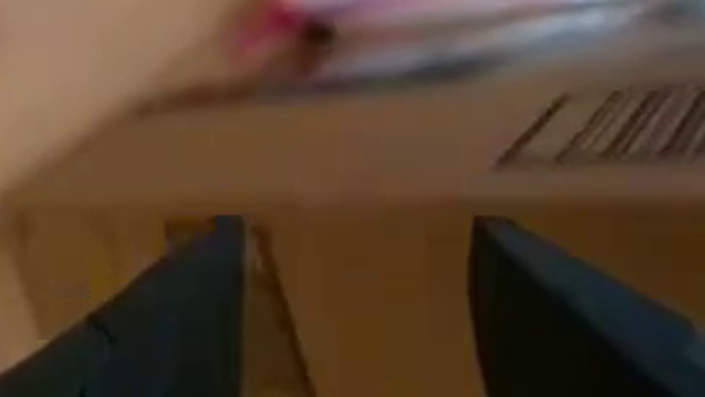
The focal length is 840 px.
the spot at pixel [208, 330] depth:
79 millimeters
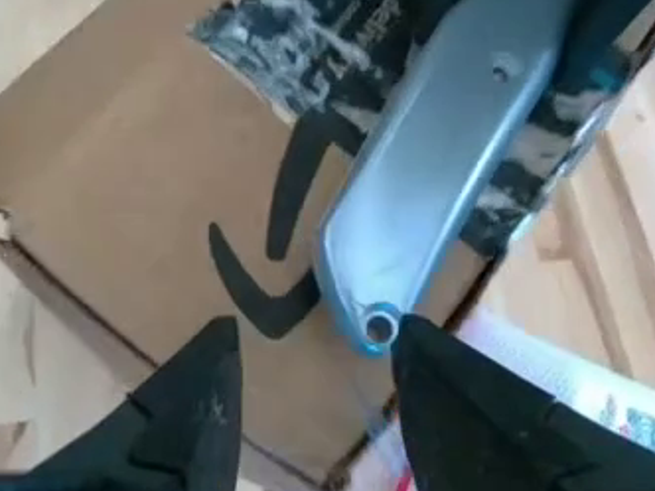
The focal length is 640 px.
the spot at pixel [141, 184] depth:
151 millimeters
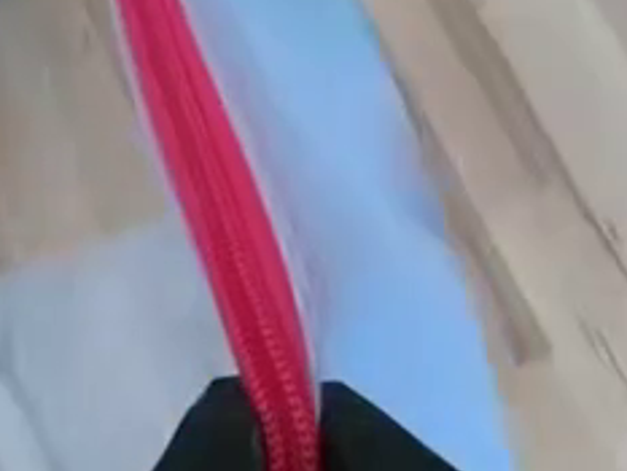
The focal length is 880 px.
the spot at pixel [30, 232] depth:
463 millimeters
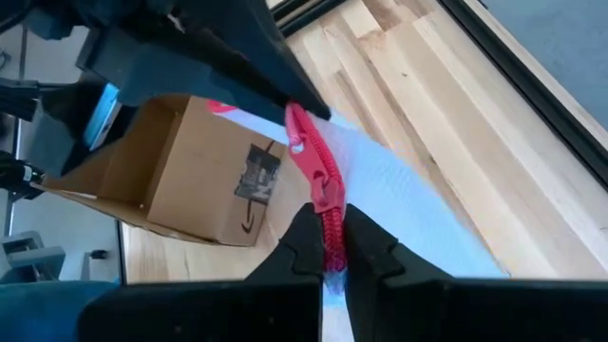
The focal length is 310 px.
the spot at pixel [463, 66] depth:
468 millimeters
